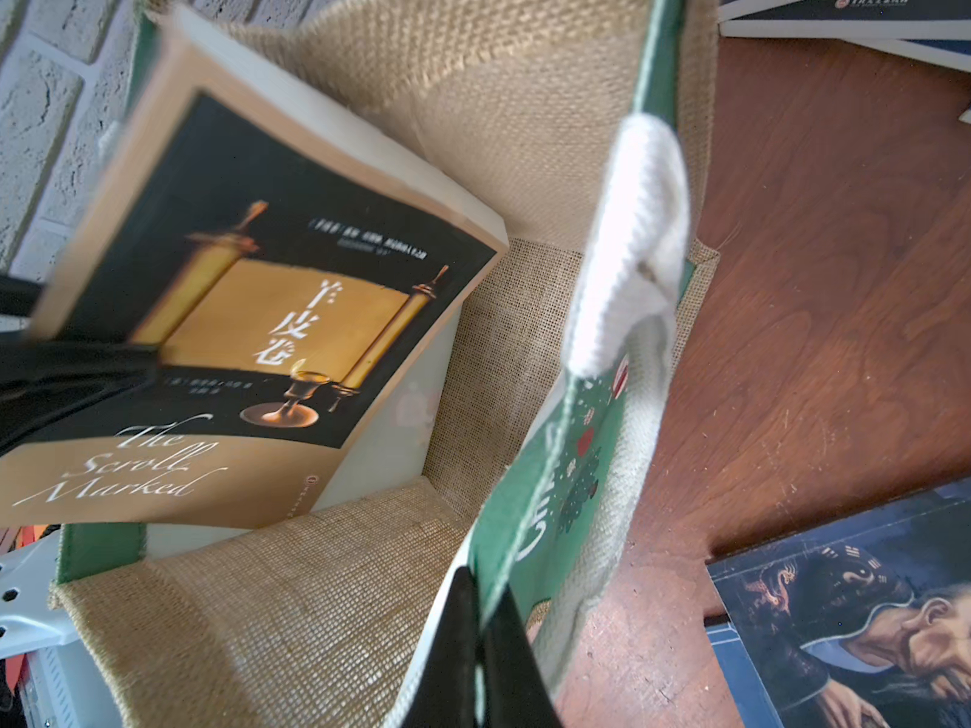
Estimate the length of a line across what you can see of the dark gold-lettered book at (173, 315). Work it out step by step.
True size ≈ 13.7 cm
Opposite edges: (59, 262), (375, 410)
Apparent size = √((375 − 59)² + (410 − 262)²) = 349 px
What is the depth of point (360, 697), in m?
0.183
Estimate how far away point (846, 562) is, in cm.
21.7
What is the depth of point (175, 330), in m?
0.137
